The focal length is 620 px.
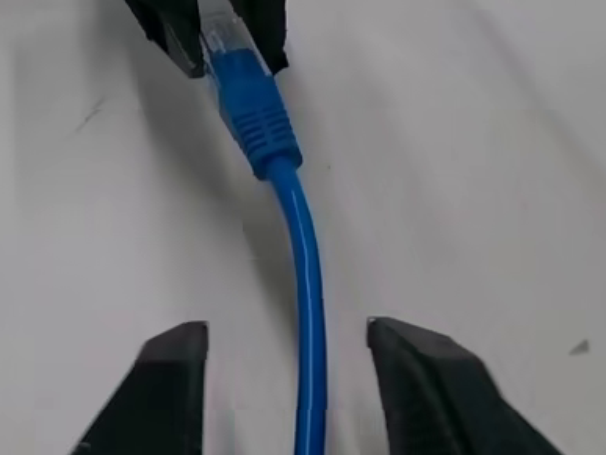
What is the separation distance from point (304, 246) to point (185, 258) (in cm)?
5.8

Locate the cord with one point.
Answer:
(304, 268)

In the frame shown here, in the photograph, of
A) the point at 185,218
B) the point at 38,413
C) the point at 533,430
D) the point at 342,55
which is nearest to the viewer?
the point at 533,430

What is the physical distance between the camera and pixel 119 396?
73 millimetres

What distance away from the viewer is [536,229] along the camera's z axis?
18.9 centimetres

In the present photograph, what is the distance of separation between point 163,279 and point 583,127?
0.147m

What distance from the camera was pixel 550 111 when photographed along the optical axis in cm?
22.0

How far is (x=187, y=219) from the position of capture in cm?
17.6

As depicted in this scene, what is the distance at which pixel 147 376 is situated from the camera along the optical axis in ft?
0.252

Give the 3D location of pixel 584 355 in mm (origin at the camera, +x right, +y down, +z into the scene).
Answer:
(72, 34, 166)

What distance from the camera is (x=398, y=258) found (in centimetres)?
17.7

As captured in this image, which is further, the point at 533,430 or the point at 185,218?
the point at 185,218

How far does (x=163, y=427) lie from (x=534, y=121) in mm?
184

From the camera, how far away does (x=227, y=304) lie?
16.1 centimetres

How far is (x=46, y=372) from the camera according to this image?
5.69 inches

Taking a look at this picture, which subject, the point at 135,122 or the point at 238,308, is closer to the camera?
the point at 238,308

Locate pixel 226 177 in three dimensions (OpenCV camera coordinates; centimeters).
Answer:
(-2.3, -1.5, 18.7)

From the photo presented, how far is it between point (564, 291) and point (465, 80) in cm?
8.5
